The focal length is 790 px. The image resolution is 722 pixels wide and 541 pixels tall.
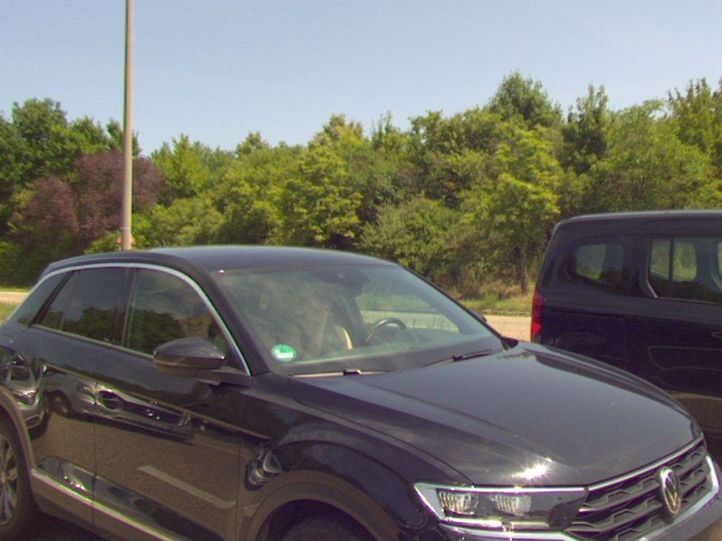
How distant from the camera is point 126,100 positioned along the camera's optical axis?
17.4 metres

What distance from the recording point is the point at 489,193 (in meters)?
28.0

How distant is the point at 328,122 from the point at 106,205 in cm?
1563

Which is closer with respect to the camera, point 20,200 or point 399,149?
point 399,149

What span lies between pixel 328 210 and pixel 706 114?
15.8 metres

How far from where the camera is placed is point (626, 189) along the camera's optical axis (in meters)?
30.2

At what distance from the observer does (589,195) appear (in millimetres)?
29011

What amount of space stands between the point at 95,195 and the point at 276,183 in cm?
1411

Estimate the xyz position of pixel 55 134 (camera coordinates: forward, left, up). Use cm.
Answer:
(5149, 1921, 839)

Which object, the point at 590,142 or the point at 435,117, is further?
the point at 435,117

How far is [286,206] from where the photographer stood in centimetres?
4047

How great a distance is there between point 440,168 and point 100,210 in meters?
23.6

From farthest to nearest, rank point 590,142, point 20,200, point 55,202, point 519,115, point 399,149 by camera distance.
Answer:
point 20,200 > point 55,202 > point 399,149 > point 519,115 > point 590,142

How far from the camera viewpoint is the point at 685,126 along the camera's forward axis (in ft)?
103

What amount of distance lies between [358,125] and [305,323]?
5105 cm

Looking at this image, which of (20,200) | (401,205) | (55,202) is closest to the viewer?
(401,205)

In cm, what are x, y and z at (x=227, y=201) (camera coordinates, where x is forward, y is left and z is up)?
(4483, 738, 379)

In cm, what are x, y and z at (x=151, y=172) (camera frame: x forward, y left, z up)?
(5842, 1501, 689)

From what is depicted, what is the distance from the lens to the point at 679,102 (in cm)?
3150

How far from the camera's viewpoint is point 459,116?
3666cm

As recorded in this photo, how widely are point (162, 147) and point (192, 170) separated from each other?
424 inches

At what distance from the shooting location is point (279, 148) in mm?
49916

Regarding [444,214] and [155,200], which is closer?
[444,214]
